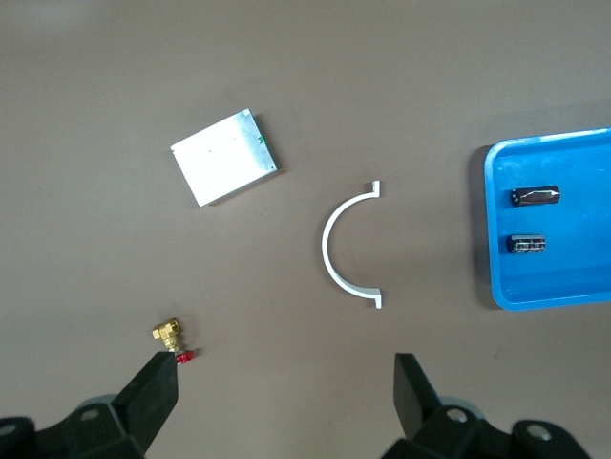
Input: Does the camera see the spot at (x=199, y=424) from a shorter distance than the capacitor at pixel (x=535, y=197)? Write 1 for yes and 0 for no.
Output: 0
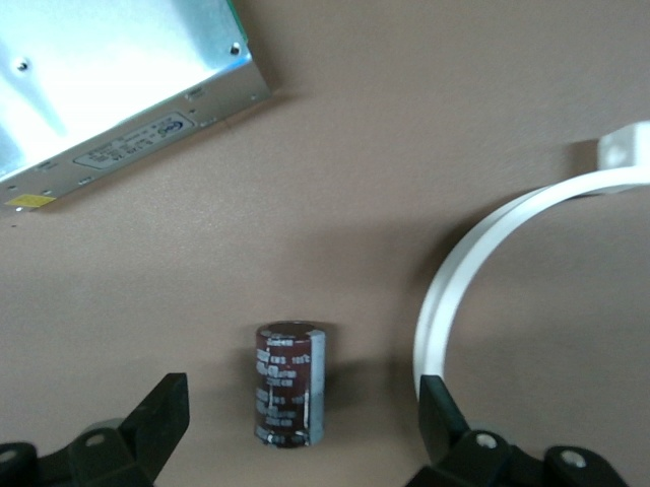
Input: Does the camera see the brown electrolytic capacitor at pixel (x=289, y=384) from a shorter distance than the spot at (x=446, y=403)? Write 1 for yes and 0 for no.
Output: 0
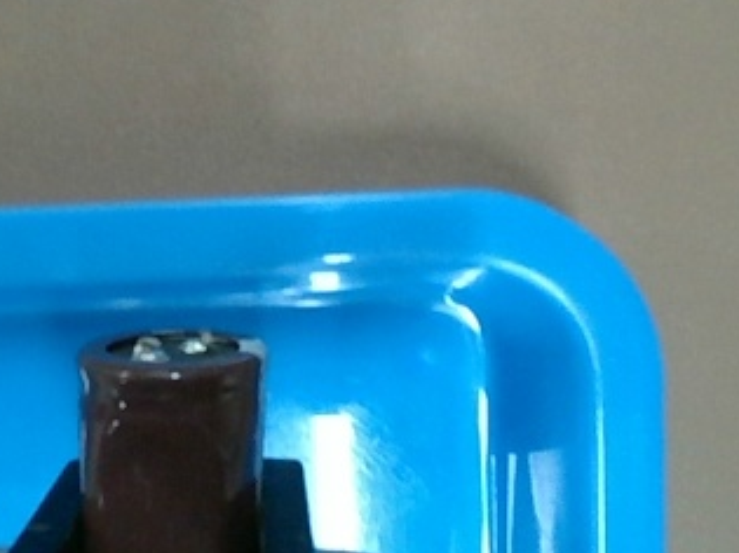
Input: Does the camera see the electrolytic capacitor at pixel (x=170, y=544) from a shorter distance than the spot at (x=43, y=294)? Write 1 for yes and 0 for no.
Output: 1
